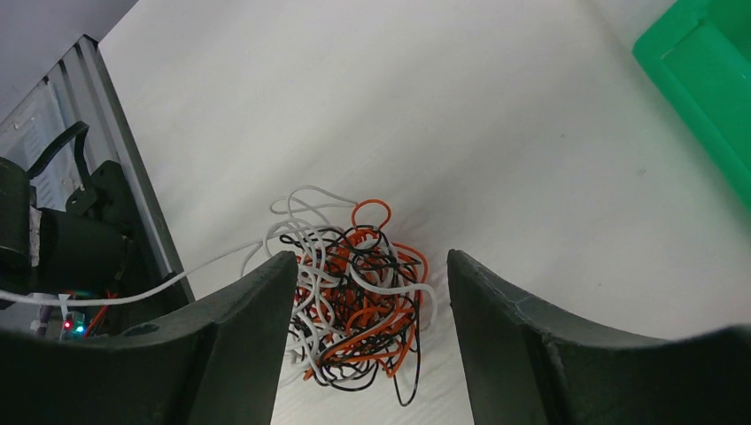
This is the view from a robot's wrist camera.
Operator: Must the jaws be moved left so they line up with the bright green tray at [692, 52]? Write 1 for yes and 0 for no.
Robot: 0
Operator: How far does the TCP still need to travel forward to reach the level of the bright green tray? In millimetres, please. A rough figure will do.
Robot: around 77 mm
